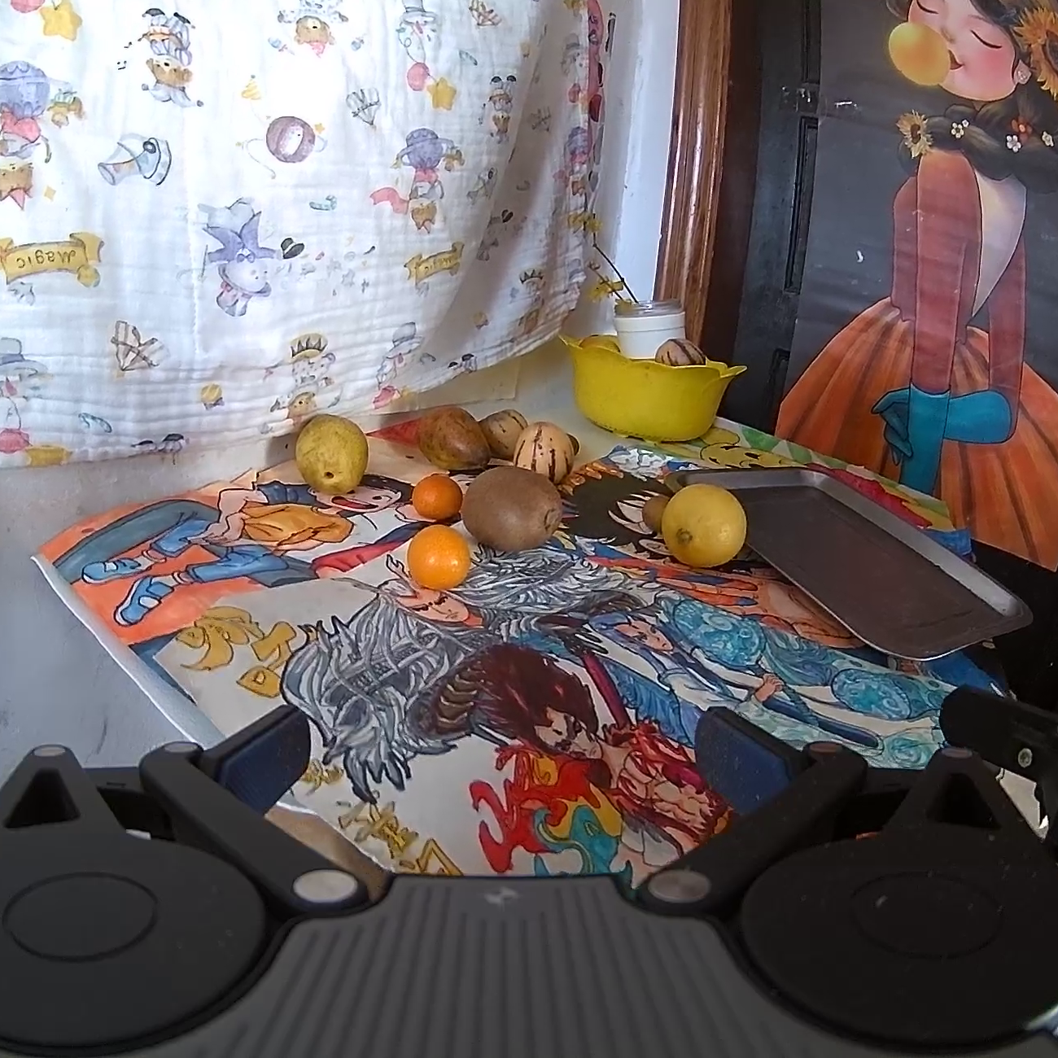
Sweeping your eyes across from the right edge, would the girl be seen before or after the midpoint? Answer in JSON.
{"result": "before"}
Hit the girl sideways toward the nearest side edge of the frame. Which way is that, right or left? Answer in JSON.
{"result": "right"}
With one ping from a sonar on the camera, would it pick up the echo off the brown kiwi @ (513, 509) after the one off the white jar? Answer in JSON.
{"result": "no"}
Poking the patterned cloth @ (124, 233) so it moves away from the image's vertical centre line: left or right side? Answer in JSON.
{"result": "right"}
Is it true that the part of the patterned cloth @ (124, 233) is anywhere but the right half of the image? Answer in JSON.
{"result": "yes"}
Does the white jar miss out on being the less distant of it and the brown kiwi from the lens? Answer in JSON.
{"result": "yes"}
